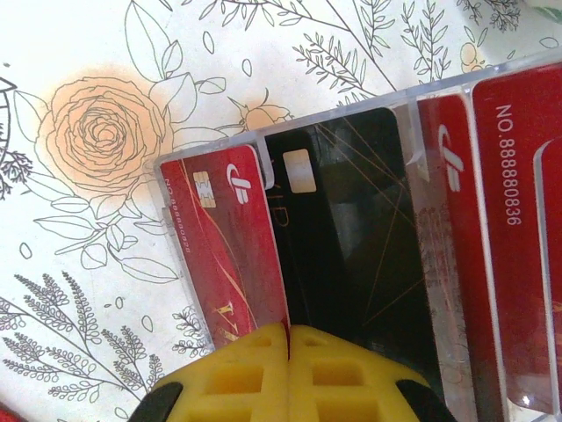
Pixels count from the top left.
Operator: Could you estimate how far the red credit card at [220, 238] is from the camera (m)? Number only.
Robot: 0.10
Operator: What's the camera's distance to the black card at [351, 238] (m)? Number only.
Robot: 0.08
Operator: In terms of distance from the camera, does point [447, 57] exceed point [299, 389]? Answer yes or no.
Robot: yes
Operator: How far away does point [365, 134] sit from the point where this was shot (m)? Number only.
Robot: 0.07
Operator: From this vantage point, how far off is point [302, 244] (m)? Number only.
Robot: 0.09
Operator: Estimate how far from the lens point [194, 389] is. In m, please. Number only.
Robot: 0.06
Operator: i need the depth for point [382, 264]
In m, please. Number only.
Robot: 0.08
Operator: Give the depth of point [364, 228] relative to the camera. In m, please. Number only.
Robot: 0.08
